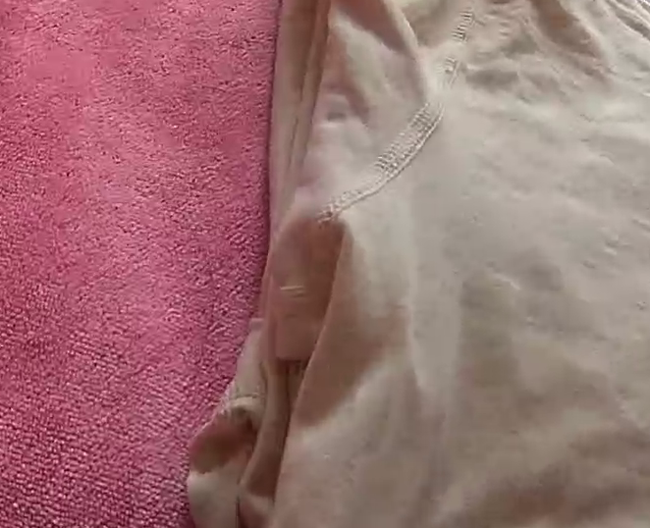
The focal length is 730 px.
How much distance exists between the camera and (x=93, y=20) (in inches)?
10.00

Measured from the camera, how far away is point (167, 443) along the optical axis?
0.648 feet

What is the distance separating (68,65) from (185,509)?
0.155 meters

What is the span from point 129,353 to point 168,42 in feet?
0.397

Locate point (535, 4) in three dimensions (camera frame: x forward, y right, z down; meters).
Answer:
(0.293, 0.084, -0.114)

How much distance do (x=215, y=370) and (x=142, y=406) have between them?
0.025 metres

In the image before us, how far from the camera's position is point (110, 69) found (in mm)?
247

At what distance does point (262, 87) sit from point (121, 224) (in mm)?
78

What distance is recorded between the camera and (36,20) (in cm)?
24.5

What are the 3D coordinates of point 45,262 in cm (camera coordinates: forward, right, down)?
(20.9, -8.3, -0.3)

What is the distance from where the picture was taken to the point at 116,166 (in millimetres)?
231

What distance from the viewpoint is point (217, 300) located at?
0.223 metres

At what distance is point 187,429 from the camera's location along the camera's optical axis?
201 millimetres

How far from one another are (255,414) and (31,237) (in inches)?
3.51

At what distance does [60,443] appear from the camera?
0.187 m

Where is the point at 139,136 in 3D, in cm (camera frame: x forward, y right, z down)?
(24.0, -6.2, -4.4)

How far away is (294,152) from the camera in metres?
0.242
